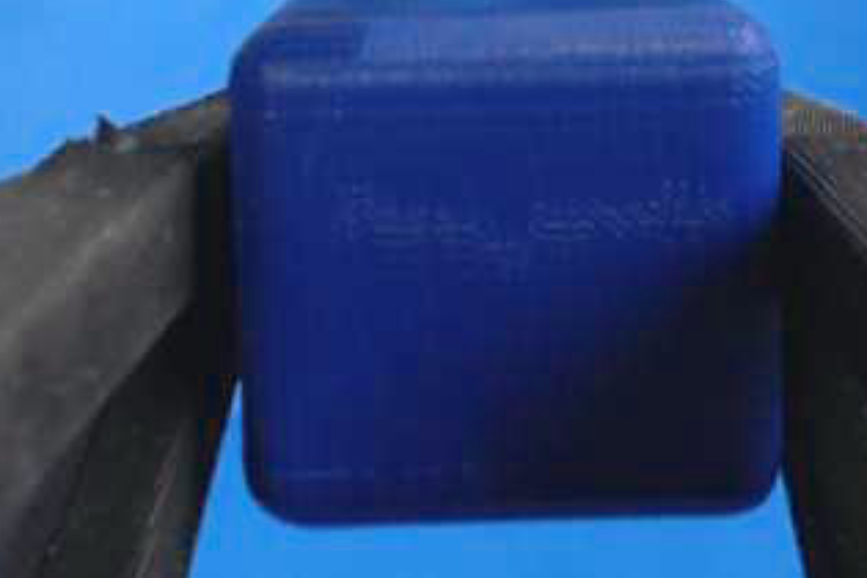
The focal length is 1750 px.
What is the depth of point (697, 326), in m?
0.140
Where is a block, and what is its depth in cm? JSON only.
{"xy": [507, 246], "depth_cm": 14.0}
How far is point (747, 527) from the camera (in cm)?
41.5
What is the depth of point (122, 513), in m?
0.130
